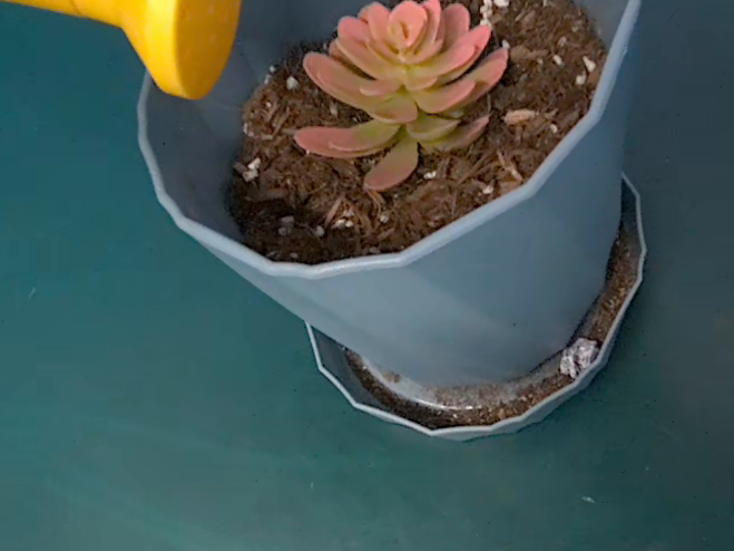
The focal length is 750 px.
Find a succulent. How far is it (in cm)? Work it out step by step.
Position in the image: (402, 66)
Edge pixels: (331, 46), (479, 135)
Size in the image = √((479 - 331)² + (135 - 46)²) = 173 px
Actual size ≈ 5.4 cm
Distance from the camera = focal length × actual size / size in the image = 750 × 5.4 / 173 = 23.4 cm
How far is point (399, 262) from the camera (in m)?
0.173
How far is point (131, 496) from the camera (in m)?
0.315
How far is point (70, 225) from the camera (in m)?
0.388
